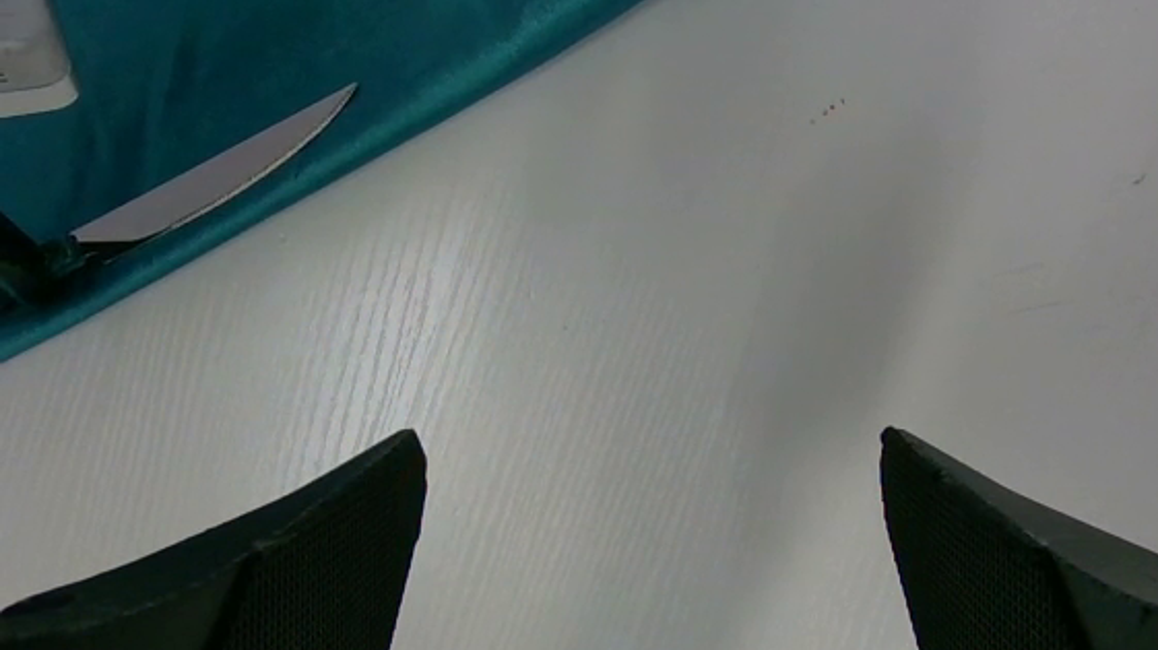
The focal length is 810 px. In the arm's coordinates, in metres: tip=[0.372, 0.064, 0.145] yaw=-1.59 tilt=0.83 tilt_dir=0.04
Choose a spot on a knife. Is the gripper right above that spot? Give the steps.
Knife: pixel (34, 269)
Spot straight below the gripper: (676, 369)
Offset right in the picture ≈ -0.234 m
Offset up in the picture ≈ 0.038 m
Picture right, in the arm's axes = (cos(yaw), sin(yaw)) = (cos(-1.59), sin(-1.59)) = (-0.019, -1.000)
Picture up, in the arm's axes = (-sin(yaw), cos(yaw)) = (1.000, -0.019)
Move = offset right · picture right + offset up · picture up = -0.234 · (-0.019, -1.000) + 0.038 · (1.000, -0.019) = (0.042, 0.233) m
Goal = tip + move = (0.372, 0.064) + (0.042, 0.233) = (0.414, 0.297) m
Distance to move = √(0.042² + 0.233²) = 0.237 m
Lined up (within 0.02 m)? 0.237 ≥ 0.02, so no
